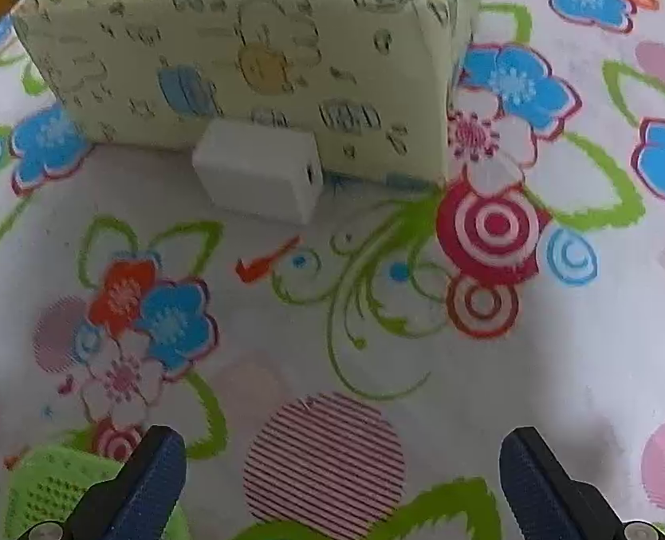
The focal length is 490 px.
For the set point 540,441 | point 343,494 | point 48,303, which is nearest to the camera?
point 540,441

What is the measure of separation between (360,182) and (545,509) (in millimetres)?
166

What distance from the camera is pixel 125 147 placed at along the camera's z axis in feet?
0.814

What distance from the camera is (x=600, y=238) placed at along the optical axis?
19.7cm

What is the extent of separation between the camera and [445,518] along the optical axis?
0.502 ft

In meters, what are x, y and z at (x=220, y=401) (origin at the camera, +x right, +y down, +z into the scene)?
(-0.043, 0.050, 0.180)

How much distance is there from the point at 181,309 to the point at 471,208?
0.435ft

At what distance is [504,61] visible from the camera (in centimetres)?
25.4

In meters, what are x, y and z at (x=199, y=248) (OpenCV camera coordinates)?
(-0.059, -0.010, 0.213)

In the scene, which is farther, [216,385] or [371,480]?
[216,385]

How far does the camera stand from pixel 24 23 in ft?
0.558

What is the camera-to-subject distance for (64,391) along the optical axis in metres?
0.188

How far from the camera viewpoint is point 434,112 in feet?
0.536

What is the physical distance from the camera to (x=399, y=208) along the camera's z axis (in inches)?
8.36

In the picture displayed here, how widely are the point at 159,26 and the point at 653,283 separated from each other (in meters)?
0.229

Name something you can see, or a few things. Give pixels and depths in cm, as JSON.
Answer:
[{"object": "small white box", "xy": [258, 170], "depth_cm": 18.3}, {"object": "green case", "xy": [57, 477], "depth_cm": 16.2}, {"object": "yellow-green fabric bin", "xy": [249, 47], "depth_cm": 15.8}]

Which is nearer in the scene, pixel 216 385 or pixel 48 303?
pixel 216 385

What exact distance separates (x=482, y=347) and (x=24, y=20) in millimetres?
243
